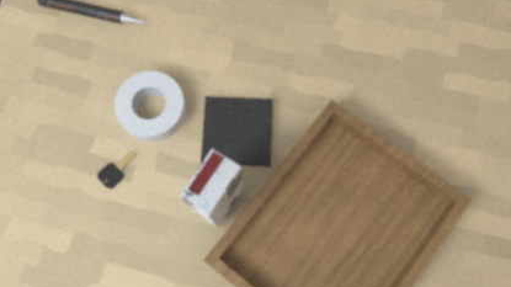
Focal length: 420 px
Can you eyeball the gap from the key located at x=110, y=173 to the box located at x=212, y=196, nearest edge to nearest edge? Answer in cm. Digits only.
7.4
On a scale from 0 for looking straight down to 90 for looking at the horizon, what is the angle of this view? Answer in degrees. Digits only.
16
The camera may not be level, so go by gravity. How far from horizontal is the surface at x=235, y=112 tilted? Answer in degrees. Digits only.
0
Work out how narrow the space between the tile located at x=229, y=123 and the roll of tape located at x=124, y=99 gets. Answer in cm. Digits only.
1.8
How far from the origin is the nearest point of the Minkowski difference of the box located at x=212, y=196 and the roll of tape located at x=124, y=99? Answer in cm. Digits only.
5.8
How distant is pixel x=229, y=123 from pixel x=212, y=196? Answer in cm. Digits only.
11.8
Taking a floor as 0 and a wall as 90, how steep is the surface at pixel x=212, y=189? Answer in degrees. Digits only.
0
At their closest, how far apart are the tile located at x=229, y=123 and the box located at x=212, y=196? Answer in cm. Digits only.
0.9
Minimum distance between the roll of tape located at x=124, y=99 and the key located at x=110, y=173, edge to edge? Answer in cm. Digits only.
1.2
